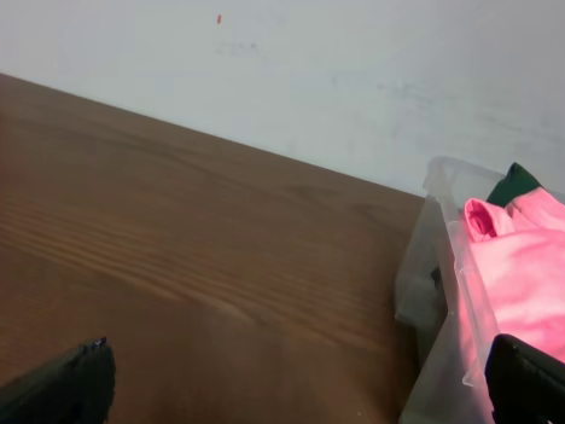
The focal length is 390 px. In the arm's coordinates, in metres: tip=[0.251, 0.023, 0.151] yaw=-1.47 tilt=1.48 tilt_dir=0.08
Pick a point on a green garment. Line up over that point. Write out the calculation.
Green garment: at (519, 181)
Where the gripper would land: below the image
Gap right in the image ≈ 0.206 m
Gap up in the image ≈ 0.237 m
Image right, in the arm's axes = (cos(yaw), sin(yaw)) = (cos(-1.47), sin(-1.47)) = (0.101, -0.995)
Image up, in the arm's axes = (-sin(yaw), cos(yaw)) = (0.995, 0.101)
Move = gap right * image right + gap up * image up = 0.206 * (0.101, -0.995) + 0.237 * (0.995, 0.101) = (0.257, -0.181) m
Goal = tip + move = (0.251, 0.023) + (0.257, -0.181) = (0.508, -0.158) m
Distance to move = sqrt(0.257^2 + (-0.181)^2) = 0.314 m
Lined up before moving (within 0.02 m)? 0.314 >= 0.02, so no
